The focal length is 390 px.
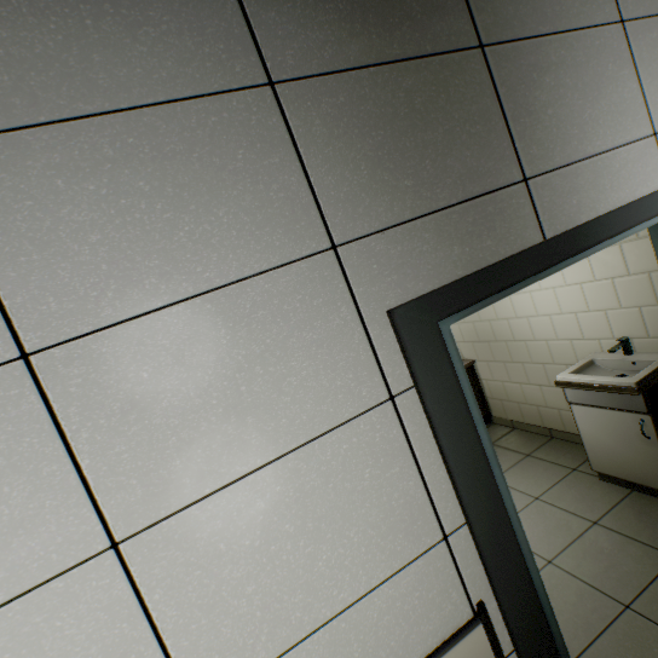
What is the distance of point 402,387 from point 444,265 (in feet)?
1.40

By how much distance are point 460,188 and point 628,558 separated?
2.74 m

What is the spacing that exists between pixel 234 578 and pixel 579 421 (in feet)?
10.4

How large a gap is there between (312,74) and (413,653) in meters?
1.77

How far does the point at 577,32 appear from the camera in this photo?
157 cm

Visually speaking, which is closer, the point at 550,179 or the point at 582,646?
the point at 550,179

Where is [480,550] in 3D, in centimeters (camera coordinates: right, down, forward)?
(49, 72, 125)

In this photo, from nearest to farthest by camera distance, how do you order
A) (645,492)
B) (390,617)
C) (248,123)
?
1. (248,123)
2. (390,617)
3. (645,492)

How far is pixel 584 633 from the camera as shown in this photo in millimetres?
2185

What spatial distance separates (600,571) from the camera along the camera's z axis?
2.50 metres

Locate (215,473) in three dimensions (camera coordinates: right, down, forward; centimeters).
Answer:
(-29, 38, 99)

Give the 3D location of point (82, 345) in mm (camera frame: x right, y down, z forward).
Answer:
(-581, 39, 902)

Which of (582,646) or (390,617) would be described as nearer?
(390,617)

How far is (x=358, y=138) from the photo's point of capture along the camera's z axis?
1192 millimetres

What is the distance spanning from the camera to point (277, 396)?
3.49ft

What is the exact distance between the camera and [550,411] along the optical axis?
13.2 ft

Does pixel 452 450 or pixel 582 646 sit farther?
pixel 582 646

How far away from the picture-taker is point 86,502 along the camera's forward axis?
889mm

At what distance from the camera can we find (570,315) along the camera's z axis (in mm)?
3424

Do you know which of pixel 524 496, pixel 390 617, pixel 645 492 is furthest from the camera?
pixel 524 496

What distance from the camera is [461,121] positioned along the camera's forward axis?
4.39ft

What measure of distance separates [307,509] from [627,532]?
282 centimetres

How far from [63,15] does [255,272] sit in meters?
0.75
